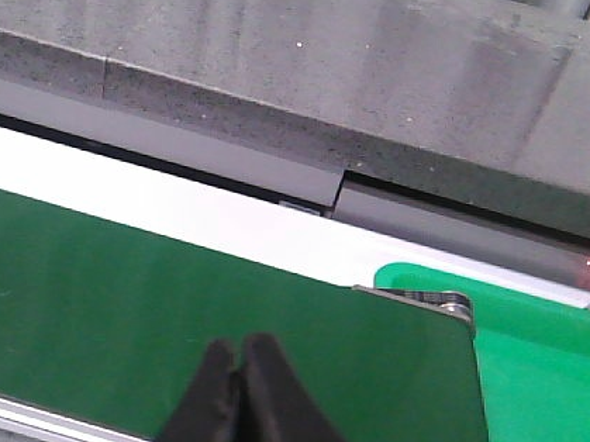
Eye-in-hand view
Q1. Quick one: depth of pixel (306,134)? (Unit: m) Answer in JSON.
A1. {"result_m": 0.586}

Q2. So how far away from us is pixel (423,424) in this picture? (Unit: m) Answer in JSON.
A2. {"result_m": 0.366}

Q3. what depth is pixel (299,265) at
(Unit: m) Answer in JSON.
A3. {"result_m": 0.565}

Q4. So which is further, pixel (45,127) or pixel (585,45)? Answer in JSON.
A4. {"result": "pixel (585,45)"}

